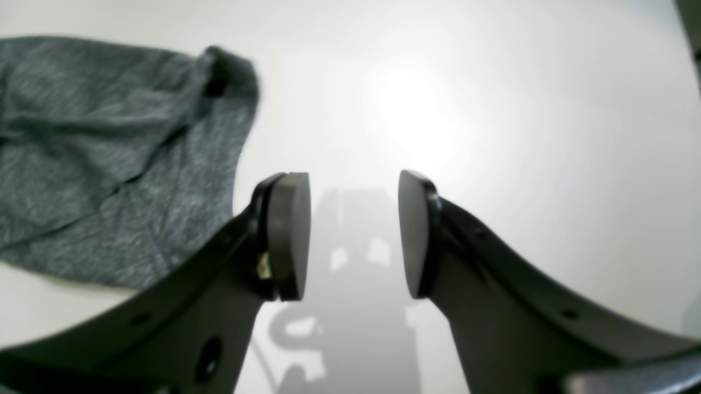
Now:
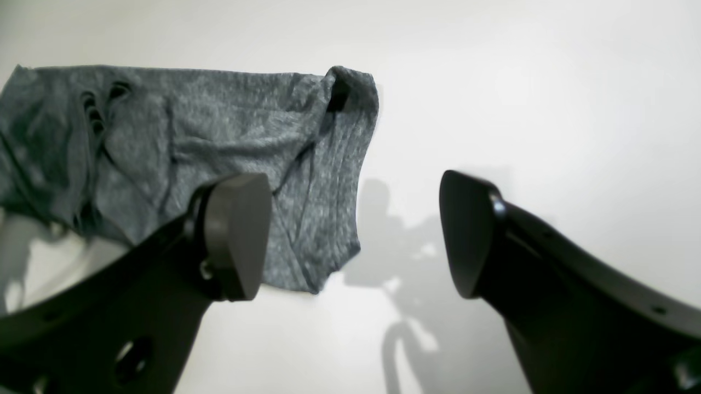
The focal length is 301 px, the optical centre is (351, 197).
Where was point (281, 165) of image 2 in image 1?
[144, 149]
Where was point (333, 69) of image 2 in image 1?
[210, 48]
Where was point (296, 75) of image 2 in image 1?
[165, 52]
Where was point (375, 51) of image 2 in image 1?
[257, 42]
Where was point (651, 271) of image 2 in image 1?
hidden
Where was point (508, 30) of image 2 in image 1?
[379, 43]
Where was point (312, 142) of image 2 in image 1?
[184, 126]
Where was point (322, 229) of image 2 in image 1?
[193, 219]
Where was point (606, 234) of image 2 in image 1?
hidden
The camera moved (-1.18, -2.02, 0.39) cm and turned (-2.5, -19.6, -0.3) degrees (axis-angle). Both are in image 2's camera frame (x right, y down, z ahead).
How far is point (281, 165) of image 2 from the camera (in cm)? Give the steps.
Same point in image 1: (144, 149)
Lens distortion: small
Corrected for the turn = (144, 149) rotated by (2.5, 19.6, 0.3) degrees = (270, 143)
Parallax in y = 143 - 165 = -22 px
Pixels from centre = 143 - 197 = -54 px
Depth = (focal length * move down - pixels from centre * move ahead) / parallax = (301 * (-2.02) - (-54) * 0.39) / (-22) = (-608.02 - (-21.06)) / (-22) = -586.96 / (-22) = 26.7 cm
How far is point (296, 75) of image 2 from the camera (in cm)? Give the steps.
Same point in image 1: (165, 52)
Lens distortion: small
Corrected for the turn = (165, 52) rotated by (2.5, 19.6, 0.3) degrees = (285, 55)
Parallax in y = 55 - 75 = -20 px
Pixels from centre = 55 - 197 = -142 px
Depth = (focal length * move down - pixels from centre * move ahead) / parallax = (301 * (-2.02) - (-142) * 0.39) / (-20) = (-608.02 - (-55.38)) / (-20) = -552.64 / (-20) = 27.6 cm
